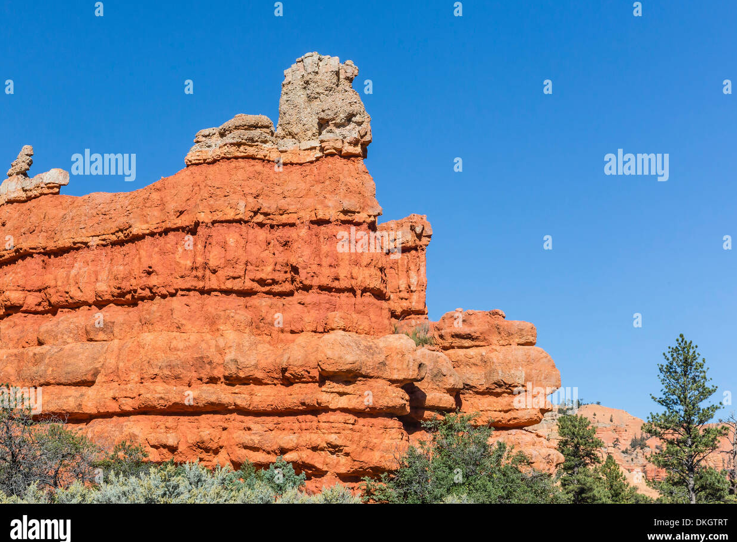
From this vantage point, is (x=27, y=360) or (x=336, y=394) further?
(x=27, y=360)

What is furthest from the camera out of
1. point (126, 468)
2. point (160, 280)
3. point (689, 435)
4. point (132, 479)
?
point (689, 435)

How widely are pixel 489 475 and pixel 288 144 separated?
1616 cm

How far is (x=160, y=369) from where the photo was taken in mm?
29475

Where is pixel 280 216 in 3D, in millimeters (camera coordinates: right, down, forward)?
(-3687, -2288, 31675)

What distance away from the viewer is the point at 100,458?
27477mm

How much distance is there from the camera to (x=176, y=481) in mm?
22067

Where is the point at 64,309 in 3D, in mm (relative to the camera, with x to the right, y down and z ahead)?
(-14285, 1811, 35605)

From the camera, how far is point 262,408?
28566 mm

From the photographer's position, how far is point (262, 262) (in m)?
31.1

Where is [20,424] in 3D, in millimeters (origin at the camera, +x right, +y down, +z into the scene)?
(-12363, 5453, 26947)

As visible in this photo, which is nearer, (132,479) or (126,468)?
(132,479)

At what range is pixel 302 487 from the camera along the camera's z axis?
88.0 ft

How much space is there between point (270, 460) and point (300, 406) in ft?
7.29

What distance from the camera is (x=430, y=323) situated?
41529 millimetres

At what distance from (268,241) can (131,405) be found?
8.44 m

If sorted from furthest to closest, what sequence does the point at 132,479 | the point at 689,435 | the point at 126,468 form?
the point at 689,435
the point at 126,468
the point at 132,479

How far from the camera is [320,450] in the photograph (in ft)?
89.9

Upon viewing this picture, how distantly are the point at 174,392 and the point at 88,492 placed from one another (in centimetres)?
795

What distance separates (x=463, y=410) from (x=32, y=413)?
64.4 ft

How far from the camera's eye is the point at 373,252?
31.1 meters

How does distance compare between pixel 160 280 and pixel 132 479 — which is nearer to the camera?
pixel 132 479

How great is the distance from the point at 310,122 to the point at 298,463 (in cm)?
1454
